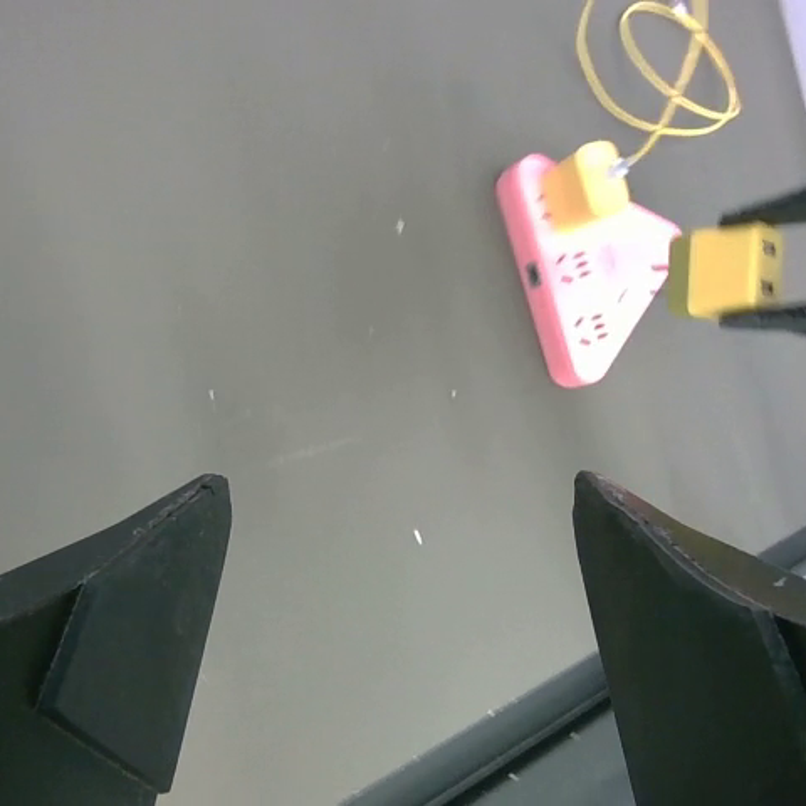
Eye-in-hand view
Input: Where should a robot be, left or right of the pink triangular power strip, to pull it away from the side edge of the picture it's nearest?
Output: Left
Input: Nudging the pink triangular power strip so it sits nearer the image's vertical centre line means moving it which way, right or left?
Output: Left
Input: Gripper yanks the yellow cube-shaped charger plug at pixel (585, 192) sideways, camera view: which way does it go, left or right?
Output: Left
Input: Which image half, right or left, should the arm drop a lid in so it shares a side with the yellow cube-shaped charger plug?
Output: Right
